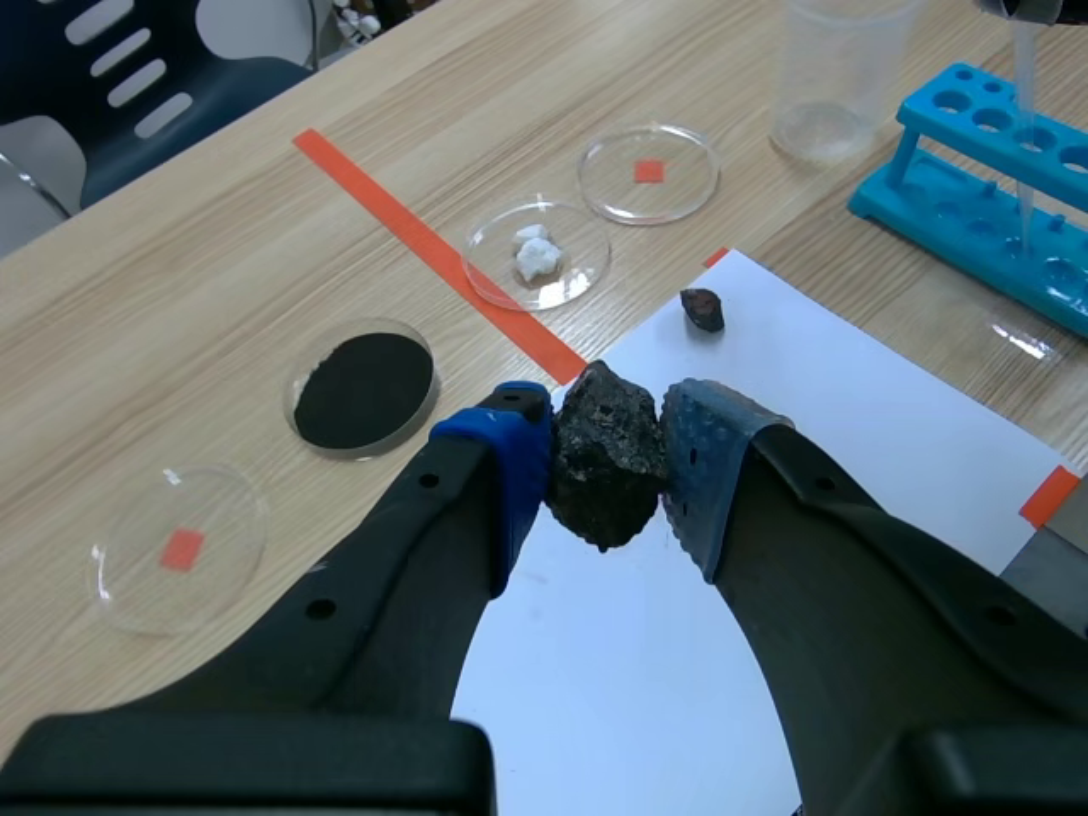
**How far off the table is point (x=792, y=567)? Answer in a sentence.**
Its height is 0.201 m.

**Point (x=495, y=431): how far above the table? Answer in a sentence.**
Its height is 0.204 m.

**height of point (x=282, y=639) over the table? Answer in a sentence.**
It's 0.234 m up.

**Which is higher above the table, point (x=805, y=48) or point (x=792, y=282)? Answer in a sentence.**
Point (x=805, y=48) is higher.

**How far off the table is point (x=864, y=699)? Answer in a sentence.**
It's 0.209 m up.

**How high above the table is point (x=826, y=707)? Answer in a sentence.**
Its height is 0.199 m.

